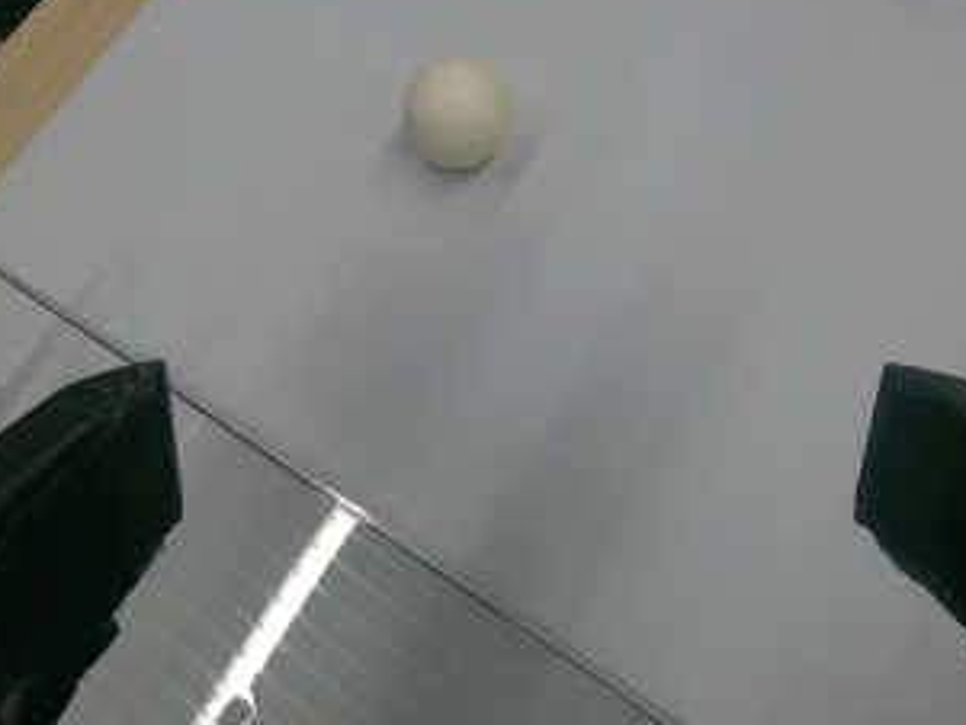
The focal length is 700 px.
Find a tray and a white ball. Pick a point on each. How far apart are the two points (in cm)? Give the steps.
Tray: at (296, 623), depth ~ 23.0 cm
White ball: at (457, 104), depth ~ 24.7 cm
Difference in the image plane ~ 18.6 cm
Depth difference = 24.7 - 23.0 = 1.7 cm
Distance = sqrt(difference in the image plane**2 + depth difference**2) = sqrt(18.6**2 + 1.7**2) = 18.7 cm
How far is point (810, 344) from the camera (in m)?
0.230
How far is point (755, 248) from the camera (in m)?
0.244
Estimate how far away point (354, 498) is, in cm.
24.2
